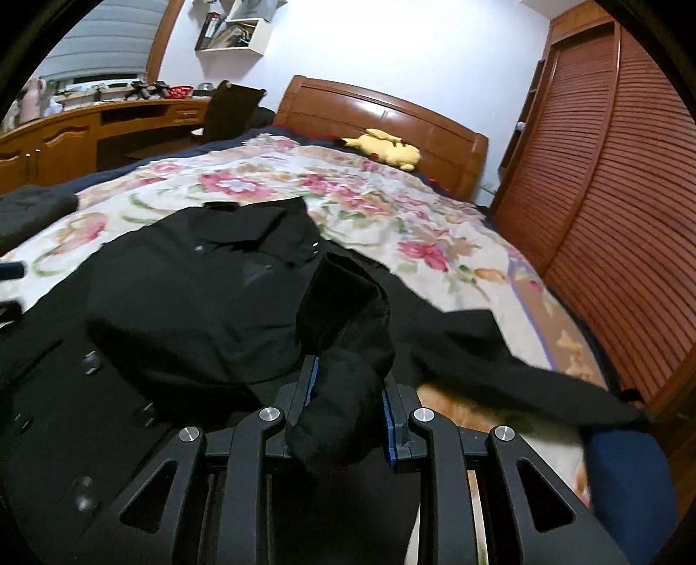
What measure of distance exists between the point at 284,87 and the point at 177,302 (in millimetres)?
1911

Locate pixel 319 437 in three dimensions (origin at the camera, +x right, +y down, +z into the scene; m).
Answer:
(-0.009, 0.042, 0.077)

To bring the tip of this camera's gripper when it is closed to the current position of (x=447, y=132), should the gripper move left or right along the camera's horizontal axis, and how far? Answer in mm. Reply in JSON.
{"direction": "right", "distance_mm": 627}

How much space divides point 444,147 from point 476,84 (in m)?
0.557

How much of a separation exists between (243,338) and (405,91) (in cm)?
185.9

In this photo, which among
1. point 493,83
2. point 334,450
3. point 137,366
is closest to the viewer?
point 334,450

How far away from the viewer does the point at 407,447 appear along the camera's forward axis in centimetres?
7.0

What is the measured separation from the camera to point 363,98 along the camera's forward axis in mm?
1434

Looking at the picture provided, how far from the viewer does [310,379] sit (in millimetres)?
101

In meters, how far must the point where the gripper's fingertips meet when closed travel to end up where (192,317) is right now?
0.167

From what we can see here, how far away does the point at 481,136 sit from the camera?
4.783ft

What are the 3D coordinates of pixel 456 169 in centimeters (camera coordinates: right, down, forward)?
(70.5, -85.2, 160.0)

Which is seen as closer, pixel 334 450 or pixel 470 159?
pixel 334 450

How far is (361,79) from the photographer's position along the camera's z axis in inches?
54.62

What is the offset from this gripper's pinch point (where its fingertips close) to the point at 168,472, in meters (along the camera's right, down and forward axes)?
(-0.048, 0.009, -0.079)

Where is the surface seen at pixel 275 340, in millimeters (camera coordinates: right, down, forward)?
(-64, 36, 230)

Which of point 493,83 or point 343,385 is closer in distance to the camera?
point 343,385

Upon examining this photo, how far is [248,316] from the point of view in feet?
0.794

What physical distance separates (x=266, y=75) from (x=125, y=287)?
6.497 feet

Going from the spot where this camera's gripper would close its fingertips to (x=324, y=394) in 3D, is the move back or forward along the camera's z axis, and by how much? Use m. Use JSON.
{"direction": "back", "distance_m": 0.039}

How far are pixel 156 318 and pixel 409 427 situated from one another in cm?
22.6

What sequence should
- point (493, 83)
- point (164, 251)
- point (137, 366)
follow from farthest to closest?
point (493, 83) > point (164, 251) > point (137, 366)

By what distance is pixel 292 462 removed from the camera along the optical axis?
68mm

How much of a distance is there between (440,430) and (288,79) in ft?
6.815

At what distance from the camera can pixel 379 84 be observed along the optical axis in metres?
1.392

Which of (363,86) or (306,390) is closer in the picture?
(306,390)

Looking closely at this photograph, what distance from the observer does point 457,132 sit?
1.474m
